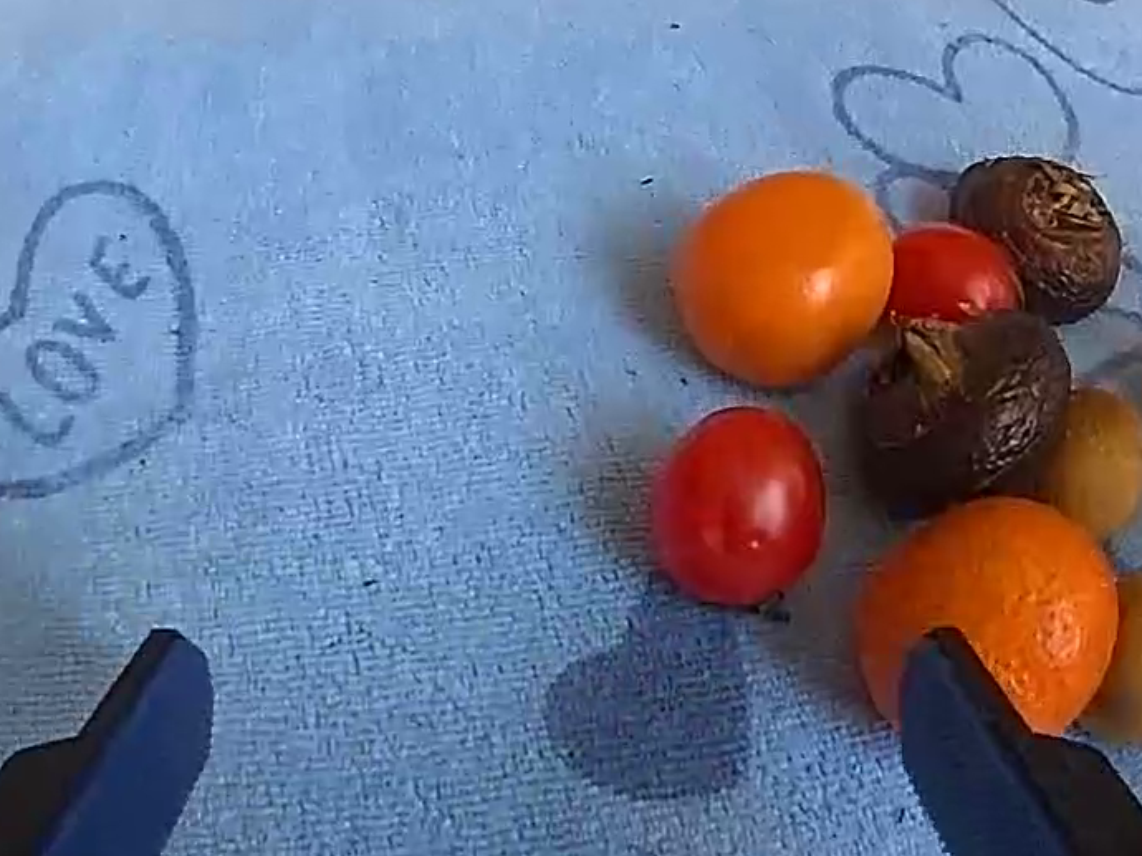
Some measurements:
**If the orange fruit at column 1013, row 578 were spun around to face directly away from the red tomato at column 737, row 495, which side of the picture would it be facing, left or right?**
Right.

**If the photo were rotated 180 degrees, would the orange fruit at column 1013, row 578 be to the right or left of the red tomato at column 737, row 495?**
Left.

